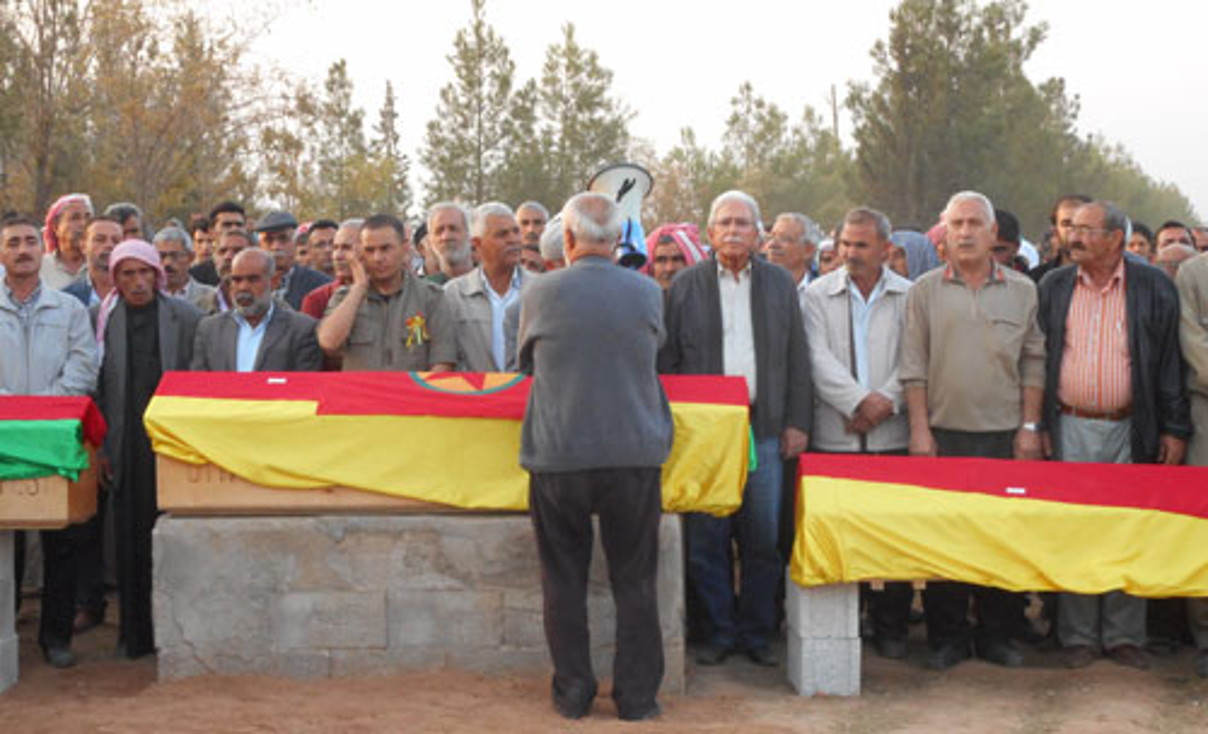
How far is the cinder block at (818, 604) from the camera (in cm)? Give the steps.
Endpoints: (785, 607), (860, 607)
True span ≈ 33.5 cm
Apparent span = 860 − 785 = 75 px
Focal length ≈ 1350 px
Distance from the camera = focal length × true span ÷ apparent span = 1350 × 33.5 ÷ 75 = 603.0 cm
